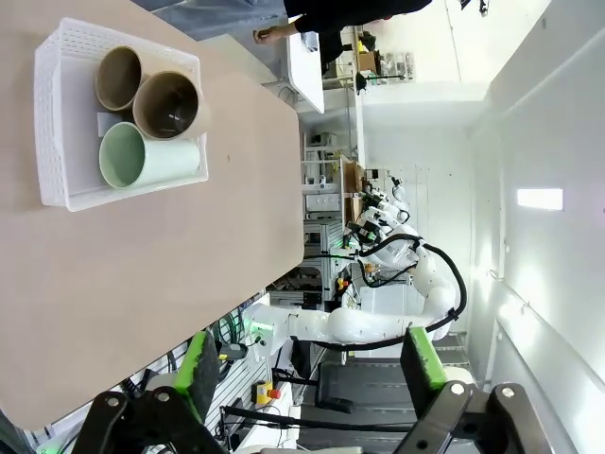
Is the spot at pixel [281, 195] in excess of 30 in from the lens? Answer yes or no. yes
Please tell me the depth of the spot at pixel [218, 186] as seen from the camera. 72.3 cm
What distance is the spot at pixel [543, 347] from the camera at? 233.6 cm
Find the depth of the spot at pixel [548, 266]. 241.4 cm
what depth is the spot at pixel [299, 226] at 125.6 cm
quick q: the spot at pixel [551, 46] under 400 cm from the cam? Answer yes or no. yes
